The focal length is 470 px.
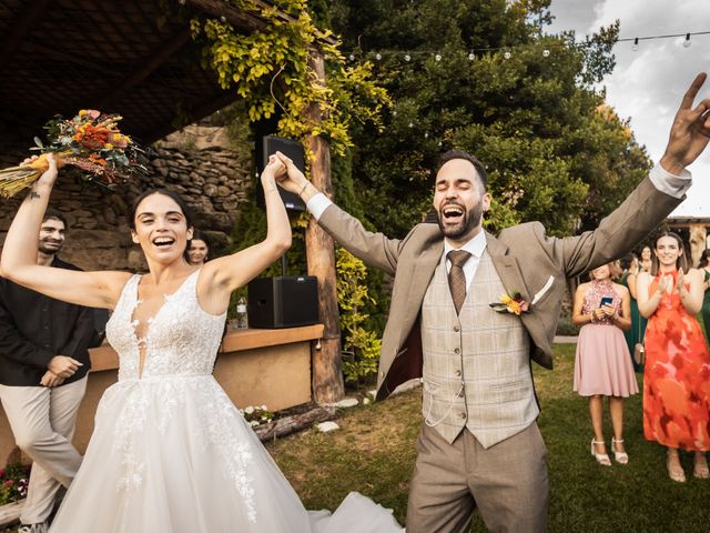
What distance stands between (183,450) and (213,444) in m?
0.14

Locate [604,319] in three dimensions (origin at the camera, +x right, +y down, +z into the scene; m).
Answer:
(2.47, 0.52, 4.69)

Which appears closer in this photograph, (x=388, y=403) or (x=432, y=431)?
(x=432, y=431)

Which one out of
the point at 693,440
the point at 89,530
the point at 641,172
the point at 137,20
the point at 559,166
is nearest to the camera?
the point at 89,530

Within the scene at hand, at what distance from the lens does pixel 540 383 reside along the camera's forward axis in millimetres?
7742

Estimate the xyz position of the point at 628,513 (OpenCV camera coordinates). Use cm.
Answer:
(205, 185, 355)

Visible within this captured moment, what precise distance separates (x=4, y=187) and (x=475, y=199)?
6.98 ft

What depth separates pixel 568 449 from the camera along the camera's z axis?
487 cm

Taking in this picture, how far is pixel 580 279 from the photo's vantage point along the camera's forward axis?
1623 cm

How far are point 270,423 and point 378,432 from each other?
49.2 inches

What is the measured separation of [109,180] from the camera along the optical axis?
2.39 meters

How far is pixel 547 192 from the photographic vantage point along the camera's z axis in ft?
35.0

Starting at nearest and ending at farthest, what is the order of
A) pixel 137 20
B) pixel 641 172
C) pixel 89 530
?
1. pixel 89 530
2. pixel 137 20
3. pixel 641 172

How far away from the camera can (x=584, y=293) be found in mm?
4805

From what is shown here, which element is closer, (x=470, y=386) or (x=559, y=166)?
(x=470, y=386)

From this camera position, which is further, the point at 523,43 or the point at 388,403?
the point at 523,43

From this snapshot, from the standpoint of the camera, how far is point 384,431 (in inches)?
216

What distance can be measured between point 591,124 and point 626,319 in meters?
9.01

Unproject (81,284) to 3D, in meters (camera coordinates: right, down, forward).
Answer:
(-1.37, 0.09, 2.36)

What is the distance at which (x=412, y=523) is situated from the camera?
6.61 feet

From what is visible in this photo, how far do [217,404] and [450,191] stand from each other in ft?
4.87

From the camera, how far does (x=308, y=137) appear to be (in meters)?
6.14

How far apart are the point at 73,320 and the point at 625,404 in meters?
6.74
